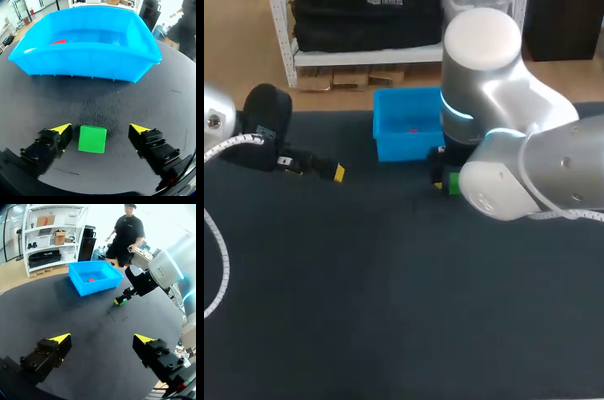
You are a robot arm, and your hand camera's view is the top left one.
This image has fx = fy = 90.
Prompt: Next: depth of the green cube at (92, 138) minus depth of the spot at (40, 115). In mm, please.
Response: Just about -33 mm.

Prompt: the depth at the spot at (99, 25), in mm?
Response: 162 mm or so.

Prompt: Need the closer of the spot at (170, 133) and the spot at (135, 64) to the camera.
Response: The spot at (135, 64), by the look of it.

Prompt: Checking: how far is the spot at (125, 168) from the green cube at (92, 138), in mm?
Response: I'd say 83 mm.

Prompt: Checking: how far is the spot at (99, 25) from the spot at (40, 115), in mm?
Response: Straight line: 237 mm.

